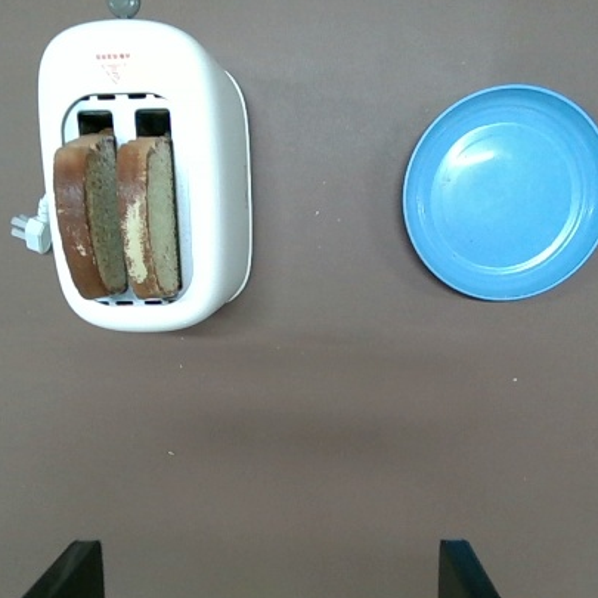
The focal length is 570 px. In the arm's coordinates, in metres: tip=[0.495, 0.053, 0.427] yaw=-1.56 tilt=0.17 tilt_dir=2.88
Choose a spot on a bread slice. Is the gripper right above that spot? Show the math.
Bread slice: pixel (86, 161)
Going straight down, the gripper lands at: (317, 291)
Offset right in the picture ≈ -0.134 m
Offset up in the picture ≈ 0.121 m
Picture right, in the arm's axes = (cos(yaw), sin(yaw)) = (cos(-1.56), sin(-1.56)) = (0.011, -1.000)
Picture up, in the arm's axes = (-sin(yaw), cos(yaw)) = (1.000, 0.011)
Move = offset right × picture right + offset up × picture up = -0.134 × (0.011, -1.000) + 0.121 × (1.000, 0.011) = (0.120, 0.135) m
Goal = tip + move = (0.495, 0.053) + (0.120, 0.135) = (0.615, 0.188) m
Length of the move = √(0.120² + 0.135²) = 0.181 m
Lined up (within 0.02 m)? 0.181 ≥ 0.02, so no
